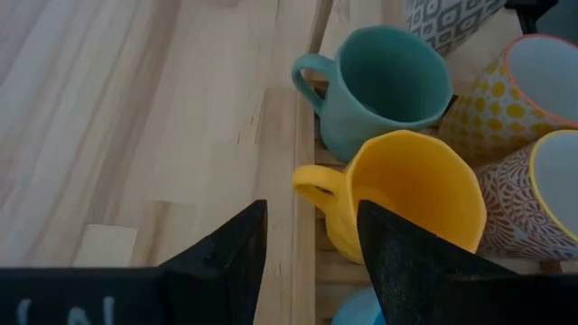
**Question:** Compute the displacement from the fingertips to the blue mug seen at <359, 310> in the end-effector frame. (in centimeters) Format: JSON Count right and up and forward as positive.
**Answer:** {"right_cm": 3.5, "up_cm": -10.0, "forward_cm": 5.1}

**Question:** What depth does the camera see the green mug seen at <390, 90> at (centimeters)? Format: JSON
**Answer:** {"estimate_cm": 26.7}

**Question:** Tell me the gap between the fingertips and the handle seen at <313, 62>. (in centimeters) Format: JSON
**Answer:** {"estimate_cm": 15.3}

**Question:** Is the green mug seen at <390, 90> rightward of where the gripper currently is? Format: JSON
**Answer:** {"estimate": true}

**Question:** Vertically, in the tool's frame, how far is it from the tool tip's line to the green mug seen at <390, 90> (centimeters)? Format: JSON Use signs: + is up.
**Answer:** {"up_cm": 2.9}

